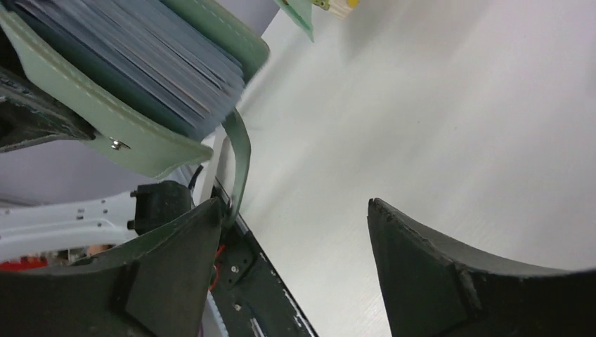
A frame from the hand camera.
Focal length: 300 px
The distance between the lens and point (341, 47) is 48.8cm.
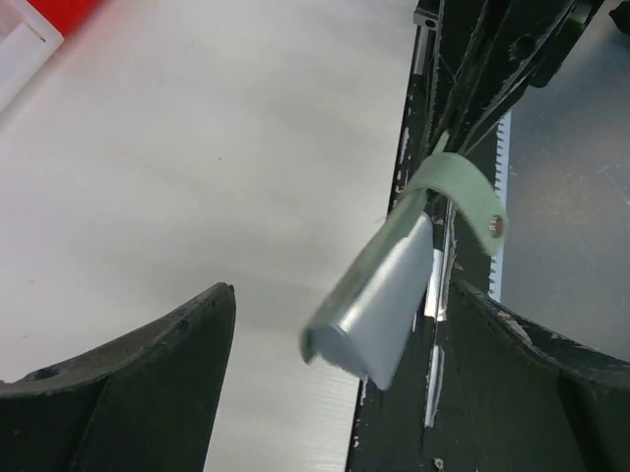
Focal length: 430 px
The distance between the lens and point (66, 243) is 36.9cm.
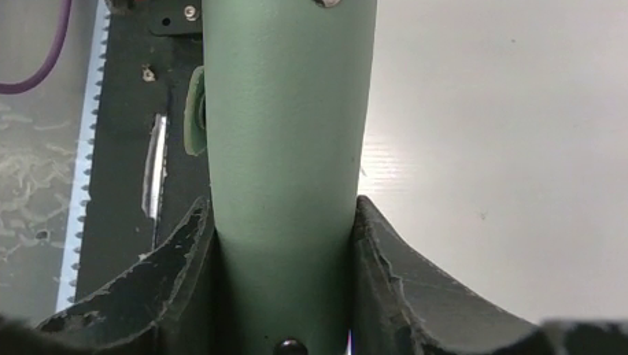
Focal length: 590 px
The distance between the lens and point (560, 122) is 36.1cm.
